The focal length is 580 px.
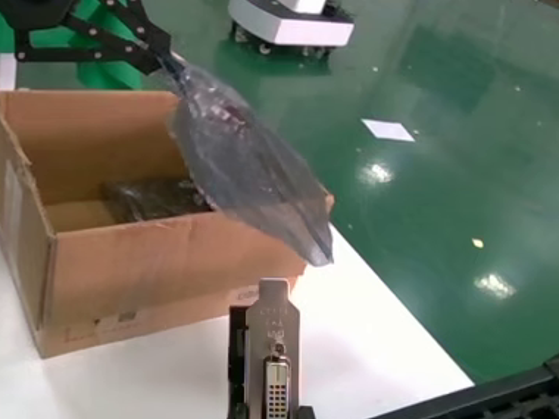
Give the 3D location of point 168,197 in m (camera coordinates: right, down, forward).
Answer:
(-0.149, -0.016, 0.764)

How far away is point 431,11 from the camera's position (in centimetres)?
530.4

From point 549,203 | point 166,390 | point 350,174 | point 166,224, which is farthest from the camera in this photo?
point 549,203

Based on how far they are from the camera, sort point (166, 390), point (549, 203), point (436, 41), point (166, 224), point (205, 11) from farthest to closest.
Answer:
point (436, 41), point (205, 11), point (549, 203), point (166, 390), point (166, 224)

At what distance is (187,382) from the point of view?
0.587 metres

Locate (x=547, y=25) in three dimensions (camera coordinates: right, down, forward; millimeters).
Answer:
(2755, -1896, 6099)

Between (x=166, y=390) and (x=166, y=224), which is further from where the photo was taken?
(x=166, y=390)

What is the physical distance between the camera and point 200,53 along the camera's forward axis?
10.398ft

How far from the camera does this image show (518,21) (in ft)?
19.264

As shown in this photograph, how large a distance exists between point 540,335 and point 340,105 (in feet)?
5.172

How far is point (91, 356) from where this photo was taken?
1.886 feet

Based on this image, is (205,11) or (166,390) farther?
(205,11)

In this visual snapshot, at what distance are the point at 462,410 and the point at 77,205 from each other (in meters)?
0.523

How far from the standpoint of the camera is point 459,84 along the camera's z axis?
3.990m

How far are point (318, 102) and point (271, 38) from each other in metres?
0.480

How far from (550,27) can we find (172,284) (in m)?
6.516

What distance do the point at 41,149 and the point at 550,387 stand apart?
23.64 inches

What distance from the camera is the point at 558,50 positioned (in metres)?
5.434

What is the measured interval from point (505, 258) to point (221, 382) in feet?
6.737

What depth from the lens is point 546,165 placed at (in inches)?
130.67

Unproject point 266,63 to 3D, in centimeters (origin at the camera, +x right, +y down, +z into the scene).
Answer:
(-7.6, -83.6, 331.6)

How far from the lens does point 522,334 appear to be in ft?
6.714

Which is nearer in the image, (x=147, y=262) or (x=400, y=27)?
(x=147, y=262)
